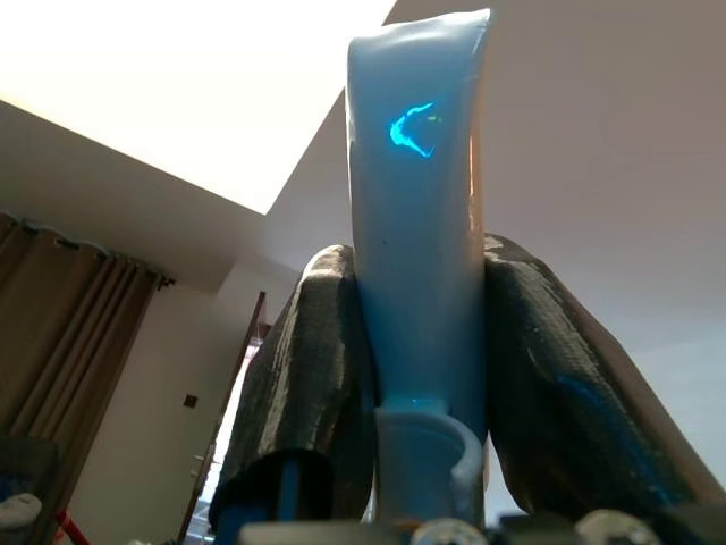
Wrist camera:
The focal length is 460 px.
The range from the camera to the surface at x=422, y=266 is seven centimetres.
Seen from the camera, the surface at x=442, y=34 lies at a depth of seven centimetres.
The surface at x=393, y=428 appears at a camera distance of seven centimetres.
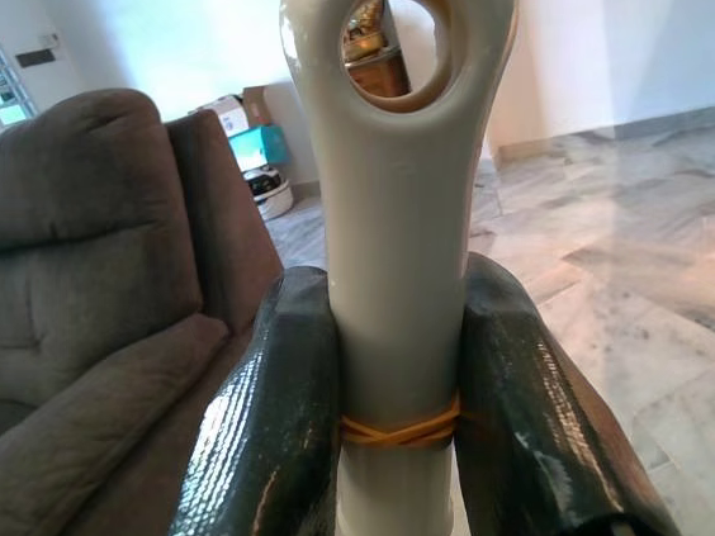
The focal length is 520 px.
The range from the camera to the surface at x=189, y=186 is eighty-nine centimetres.
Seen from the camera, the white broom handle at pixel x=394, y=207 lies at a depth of six centimetres.
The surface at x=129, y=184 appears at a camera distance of eighty-one centimetres.
